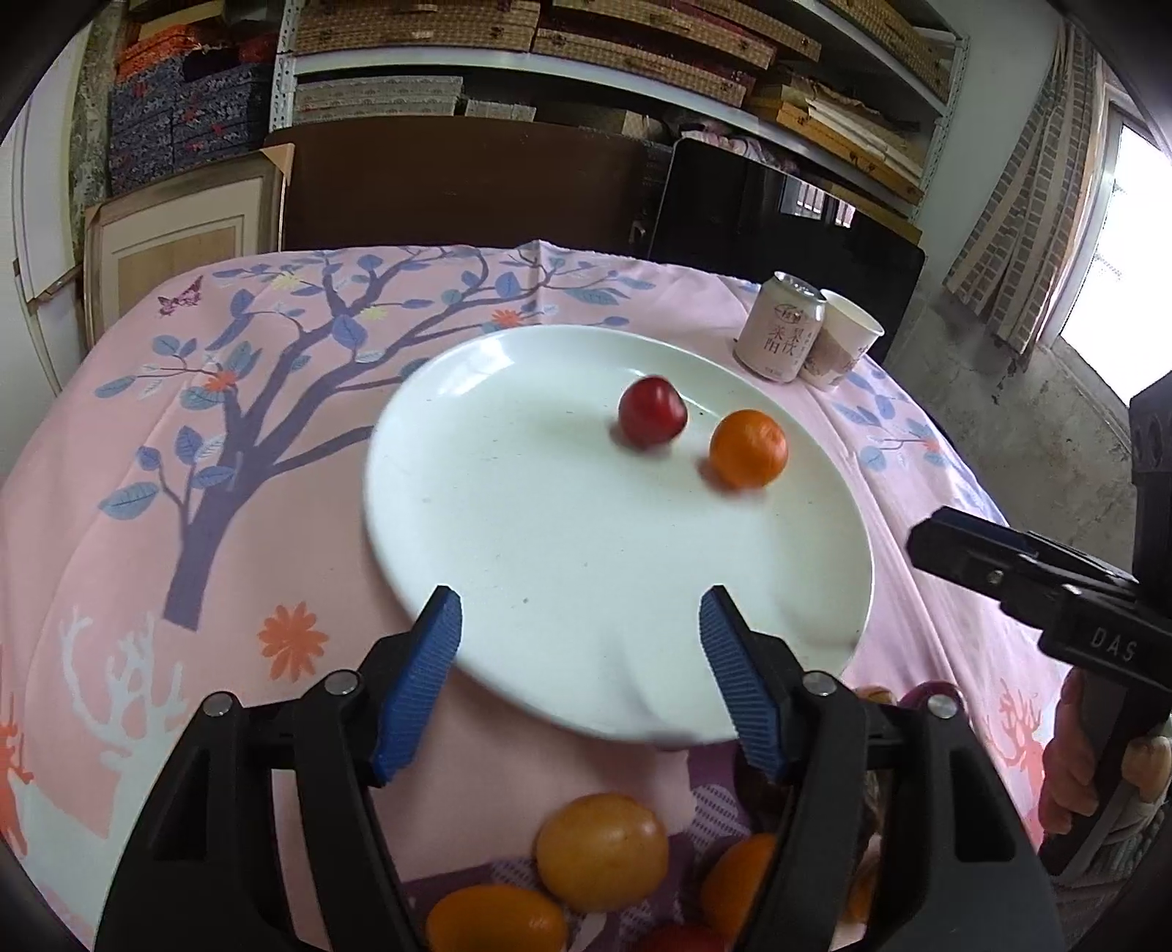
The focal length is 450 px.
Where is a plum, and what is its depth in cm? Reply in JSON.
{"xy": [651, 421], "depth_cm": 23.8}
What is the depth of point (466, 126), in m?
0.726
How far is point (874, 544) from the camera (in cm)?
25.6
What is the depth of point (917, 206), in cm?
102.6
